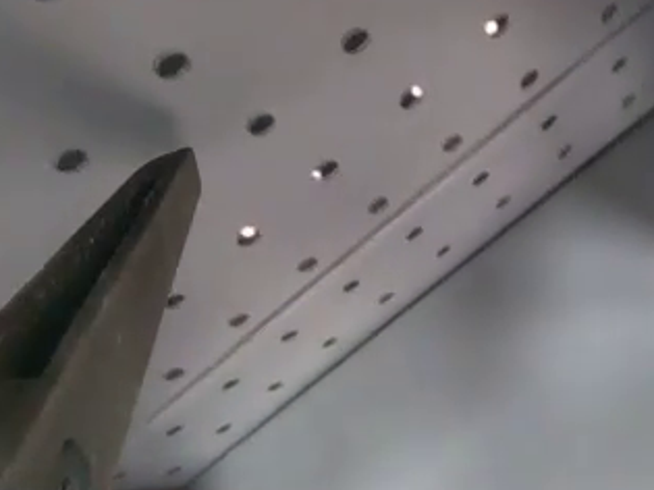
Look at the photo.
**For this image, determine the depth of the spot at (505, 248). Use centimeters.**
Depth: 22.0 cm.

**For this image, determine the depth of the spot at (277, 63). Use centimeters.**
Depth: 12.5 cm.

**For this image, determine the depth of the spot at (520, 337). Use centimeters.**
Depth: 21.0 cm.

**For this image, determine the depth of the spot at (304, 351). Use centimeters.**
Depth: 22.3 cm.

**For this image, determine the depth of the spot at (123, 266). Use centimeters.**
Depth: 9.9 cm.

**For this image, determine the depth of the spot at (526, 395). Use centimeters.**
Depth: 20.4 cm.

